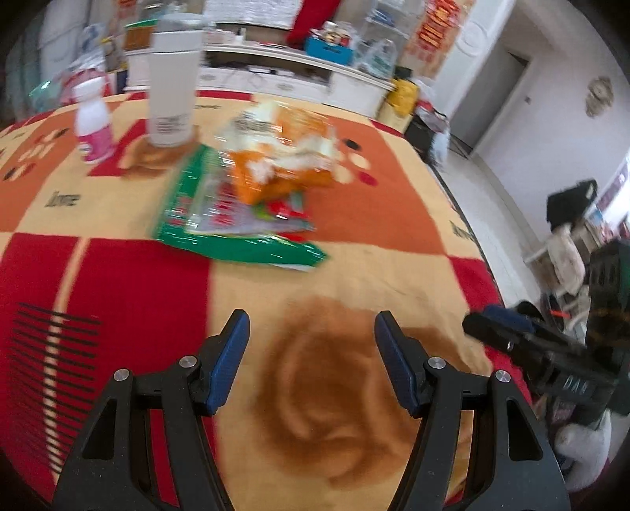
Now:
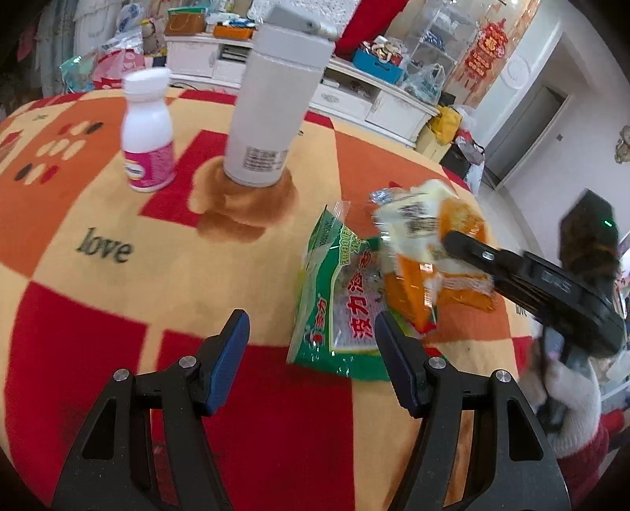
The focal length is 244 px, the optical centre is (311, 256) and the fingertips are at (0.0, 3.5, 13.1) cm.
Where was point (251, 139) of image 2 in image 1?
[159, 112]
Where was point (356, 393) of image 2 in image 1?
[215, 271]
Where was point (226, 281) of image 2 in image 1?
[134, 203]
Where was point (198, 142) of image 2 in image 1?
[135, 127]
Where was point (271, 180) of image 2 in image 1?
[180, 140]
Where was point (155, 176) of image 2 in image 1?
[98, 151]
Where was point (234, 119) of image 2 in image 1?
[148, 101]
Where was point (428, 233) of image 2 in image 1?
[254, 132]
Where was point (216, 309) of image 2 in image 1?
[124, 220]
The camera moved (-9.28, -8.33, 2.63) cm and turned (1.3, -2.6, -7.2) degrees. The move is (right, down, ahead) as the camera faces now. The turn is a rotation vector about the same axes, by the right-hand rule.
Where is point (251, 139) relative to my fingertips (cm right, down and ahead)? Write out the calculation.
Match in image 1: (159, 112)
Lens distortion: too large to triangulate
Estimated depth ~ 18.5 cm
Right of the camera ~ -5.2 cm
Down from the camera ~ -10.0 cm
Offset = (right, down, depth) - fingertips = (-5.2, -10.0, 18.5) - (0.0, 3.5, 13.1) = (-5.2, -13.5, 5.4) cm
Would the fingertips close on that exact spot? no
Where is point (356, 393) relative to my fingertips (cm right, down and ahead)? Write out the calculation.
Match in image 1: (215, 271)
Lens distortion: too large to triangulate
Estimated depth ~ 14.5 cm
Right of the camera ~ 3.0 cm
Down from the camera ~ 9.3 cm
Offset = (right, down, depth) - fingertips = (3.0, 9.3, 14.5) - (0.0, 3.5, 13.1) = (3.0, 5.8, 1.4) cm
Would the fingertips close on that exact spot? no
